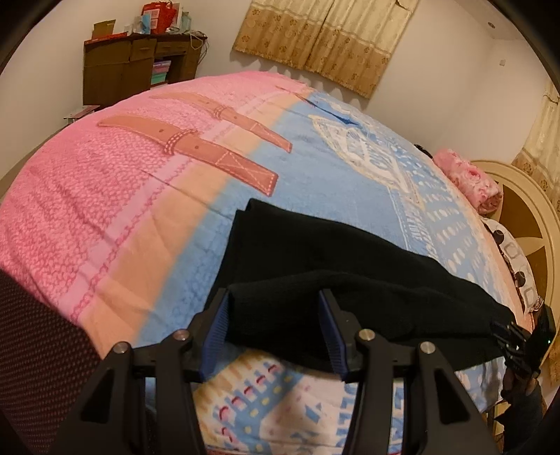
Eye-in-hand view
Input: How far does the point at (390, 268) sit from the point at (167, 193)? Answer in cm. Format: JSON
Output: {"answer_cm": 23.1}
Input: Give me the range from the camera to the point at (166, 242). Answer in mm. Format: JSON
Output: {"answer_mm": 159}
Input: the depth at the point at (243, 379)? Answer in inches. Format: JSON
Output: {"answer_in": 4.9}
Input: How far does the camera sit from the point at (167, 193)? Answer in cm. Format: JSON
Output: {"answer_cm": 18.0}
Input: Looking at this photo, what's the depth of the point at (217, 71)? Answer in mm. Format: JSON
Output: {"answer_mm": 1743}
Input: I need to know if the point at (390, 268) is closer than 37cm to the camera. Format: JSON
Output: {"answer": true}
